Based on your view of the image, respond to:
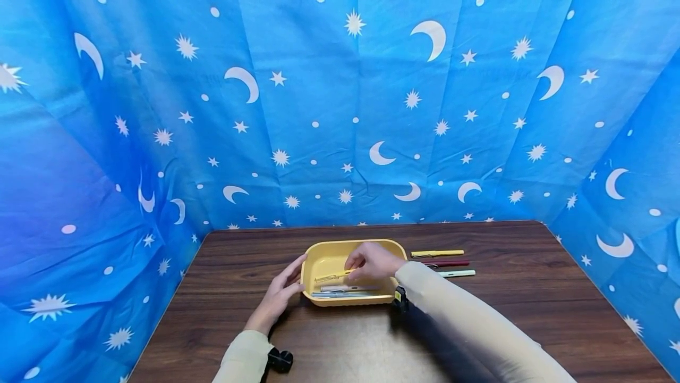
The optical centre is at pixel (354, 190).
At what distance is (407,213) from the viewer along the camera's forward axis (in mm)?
756

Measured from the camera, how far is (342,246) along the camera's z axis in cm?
65.8

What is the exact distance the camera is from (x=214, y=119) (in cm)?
56.4

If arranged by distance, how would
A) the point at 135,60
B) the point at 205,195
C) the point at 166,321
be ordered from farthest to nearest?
1. the point at 205,195
2. the point at 166,321
3. the point at 135,60

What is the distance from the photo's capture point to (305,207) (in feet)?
2.392

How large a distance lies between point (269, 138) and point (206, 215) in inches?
13.71

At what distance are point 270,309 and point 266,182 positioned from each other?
0.328 metres

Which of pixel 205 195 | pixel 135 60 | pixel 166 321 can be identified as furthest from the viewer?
pixel 205 195

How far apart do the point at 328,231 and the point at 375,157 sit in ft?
0.959

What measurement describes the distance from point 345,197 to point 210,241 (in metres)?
0.408

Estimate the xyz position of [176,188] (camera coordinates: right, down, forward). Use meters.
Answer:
(-0.435, -0.005, 0.639)

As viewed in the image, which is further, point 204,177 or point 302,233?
point 302,233

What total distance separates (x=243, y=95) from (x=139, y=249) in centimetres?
37.8

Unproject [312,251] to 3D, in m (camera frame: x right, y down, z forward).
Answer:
(-0.105, 0.170, 0.651)

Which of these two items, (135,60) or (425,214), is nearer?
(135,60)

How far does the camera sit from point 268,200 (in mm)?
711

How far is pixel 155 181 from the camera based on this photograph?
1.863ft

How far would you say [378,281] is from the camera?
0.626m

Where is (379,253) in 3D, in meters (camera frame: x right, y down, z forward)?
(0.051, 0.141, 0.524)

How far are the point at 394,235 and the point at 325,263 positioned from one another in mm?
220

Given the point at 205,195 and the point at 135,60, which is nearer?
the point at 135,60

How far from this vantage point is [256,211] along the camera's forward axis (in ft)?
2.421

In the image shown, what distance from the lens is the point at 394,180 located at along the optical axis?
682mm
